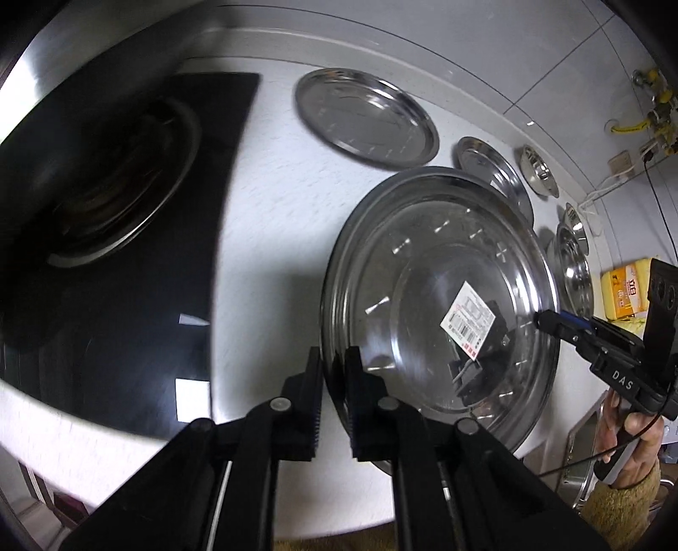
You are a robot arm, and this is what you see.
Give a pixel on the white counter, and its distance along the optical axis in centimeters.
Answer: (x=271, y=203), 22.4 centimeters
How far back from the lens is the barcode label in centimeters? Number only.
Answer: 17.4
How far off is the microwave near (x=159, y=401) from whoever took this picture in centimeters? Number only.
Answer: no microwave in view
